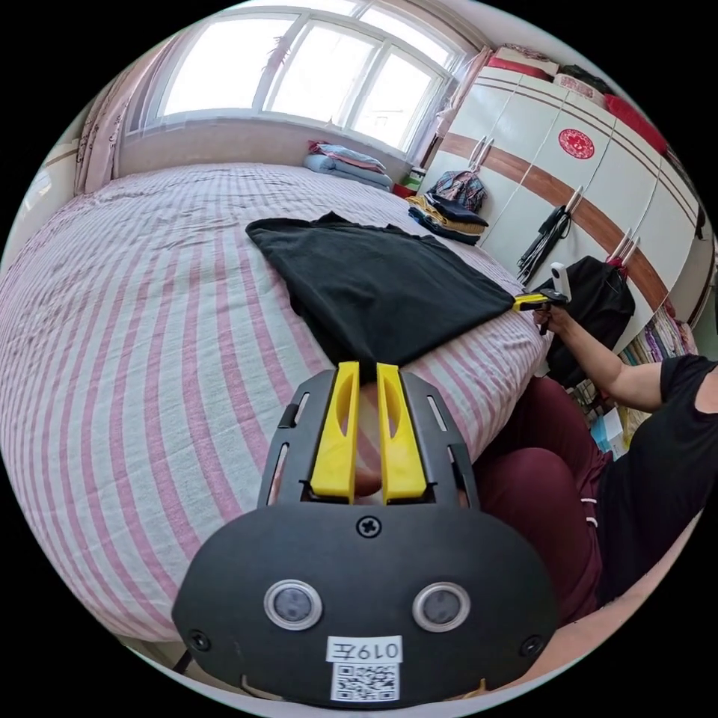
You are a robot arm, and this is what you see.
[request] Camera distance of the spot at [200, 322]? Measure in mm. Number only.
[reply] 175
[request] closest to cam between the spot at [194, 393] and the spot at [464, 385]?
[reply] spot at [194, 393]
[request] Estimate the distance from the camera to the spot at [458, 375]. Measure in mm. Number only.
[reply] 246
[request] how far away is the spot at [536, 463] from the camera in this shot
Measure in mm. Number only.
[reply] 228
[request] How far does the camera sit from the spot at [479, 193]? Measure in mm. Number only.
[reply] 1235
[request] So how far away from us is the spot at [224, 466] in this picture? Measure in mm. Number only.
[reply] 110
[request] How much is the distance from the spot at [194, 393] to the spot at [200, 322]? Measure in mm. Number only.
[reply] 86
